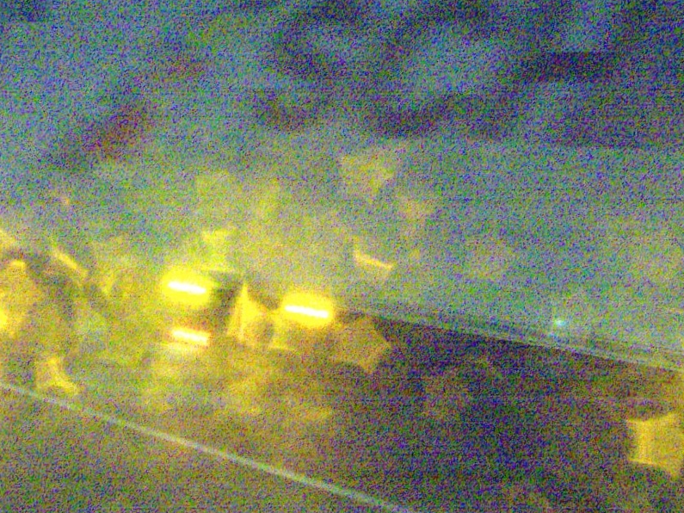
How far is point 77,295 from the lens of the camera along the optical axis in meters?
7.96

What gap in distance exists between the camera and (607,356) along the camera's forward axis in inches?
210

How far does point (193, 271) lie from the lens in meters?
7.20

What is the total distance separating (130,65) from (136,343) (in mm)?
2426

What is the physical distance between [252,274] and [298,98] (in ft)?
4.61

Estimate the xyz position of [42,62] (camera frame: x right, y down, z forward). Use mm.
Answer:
(-3183, -1985, 9026)

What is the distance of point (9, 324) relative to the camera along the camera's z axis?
26.3 ft

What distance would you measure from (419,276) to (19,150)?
4.98m

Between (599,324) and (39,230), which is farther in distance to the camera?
(39,230)

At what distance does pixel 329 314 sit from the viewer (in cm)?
641

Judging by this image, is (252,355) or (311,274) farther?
(252,355)

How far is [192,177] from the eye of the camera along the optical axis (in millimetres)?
7266

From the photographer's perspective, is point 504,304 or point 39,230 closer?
point 504,304

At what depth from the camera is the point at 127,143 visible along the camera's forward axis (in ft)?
25.4

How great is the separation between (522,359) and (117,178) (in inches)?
163

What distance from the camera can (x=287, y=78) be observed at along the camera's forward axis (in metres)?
6.84

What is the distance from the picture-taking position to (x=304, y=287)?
6572 millimetres

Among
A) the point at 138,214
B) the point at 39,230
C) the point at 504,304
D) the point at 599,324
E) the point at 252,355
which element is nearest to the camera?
the point at 599,324

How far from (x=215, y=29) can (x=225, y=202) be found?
4.74ft

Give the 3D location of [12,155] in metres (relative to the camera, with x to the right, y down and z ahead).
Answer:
(-3.35, -0.99, 8.67)

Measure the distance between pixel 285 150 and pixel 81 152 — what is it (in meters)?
2.38

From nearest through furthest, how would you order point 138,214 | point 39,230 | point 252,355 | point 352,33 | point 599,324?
1. point 599,324
2. point 352,33
3. point 252,355
4. point 138,214
5. point 39,230

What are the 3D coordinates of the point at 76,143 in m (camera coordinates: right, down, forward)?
(-2.53, -1.04, 8.08)
